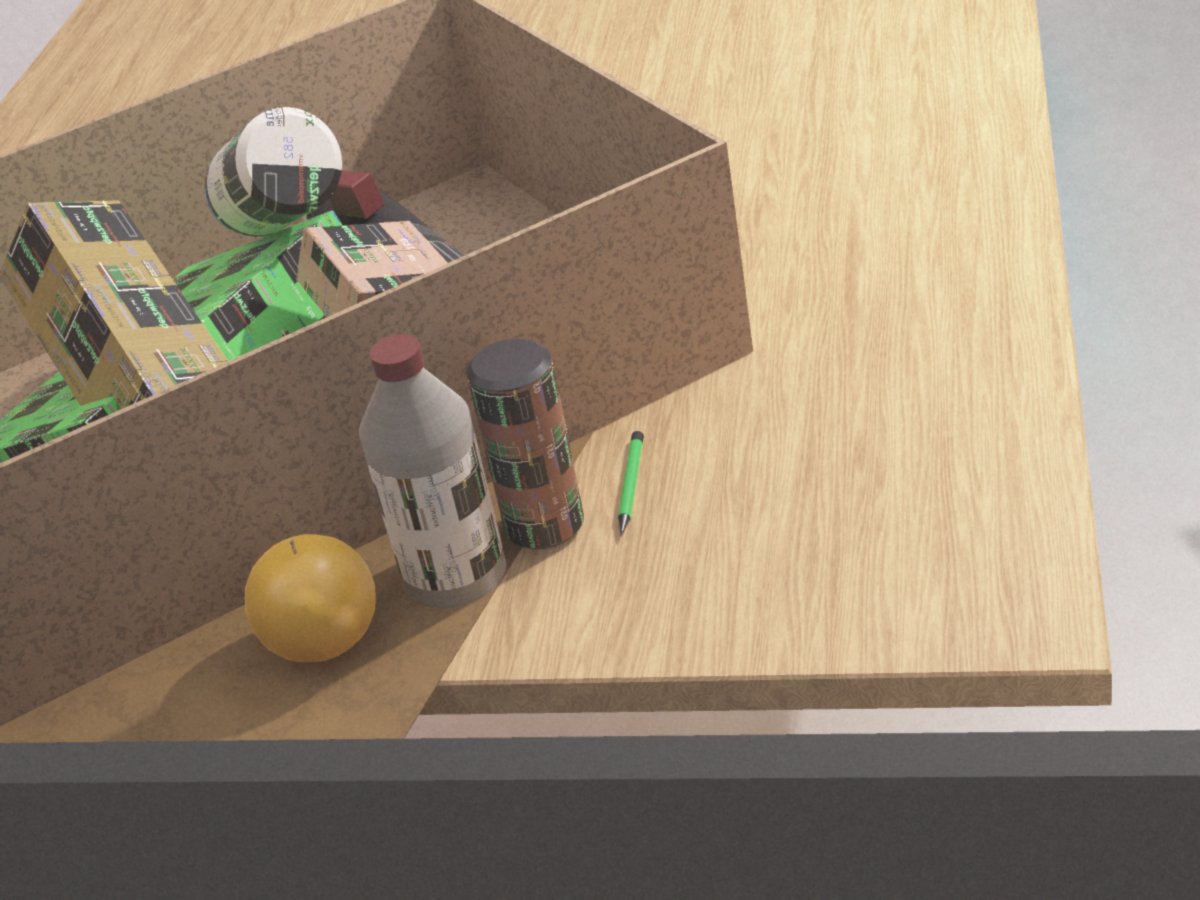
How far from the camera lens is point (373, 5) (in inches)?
77.26

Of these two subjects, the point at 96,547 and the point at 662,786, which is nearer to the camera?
the point at 662,786

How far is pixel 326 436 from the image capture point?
46.74 inches

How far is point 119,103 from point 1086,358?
1.271 meters

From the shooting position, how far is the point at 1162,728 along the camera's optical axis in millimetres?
1924

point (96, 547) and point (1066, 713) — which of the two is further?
point (1066, 713)

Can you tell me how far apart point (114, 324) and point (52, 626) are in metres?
0.194

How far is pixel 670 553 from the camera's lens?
3.905ft

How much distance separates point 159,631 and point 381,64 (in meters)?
0.564

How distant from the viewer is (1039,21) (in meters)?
3.226

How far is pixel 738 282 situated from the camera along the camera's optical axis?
51.72 inches

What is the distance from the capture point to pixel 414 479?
3.667 ft

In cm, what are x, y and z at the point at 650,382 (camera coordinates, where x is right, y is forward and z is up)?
(3.5, 131.3, 4.7)

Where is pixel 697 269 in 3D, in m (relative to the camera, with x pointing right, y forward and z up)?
(0.067, 1.288, 0.124)

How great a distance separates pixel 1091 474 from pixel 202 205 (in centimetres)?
119.9

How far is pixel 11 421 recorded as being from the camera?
4.261 feet

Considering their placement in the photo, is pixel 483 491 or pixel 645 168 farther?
pixel 645 168
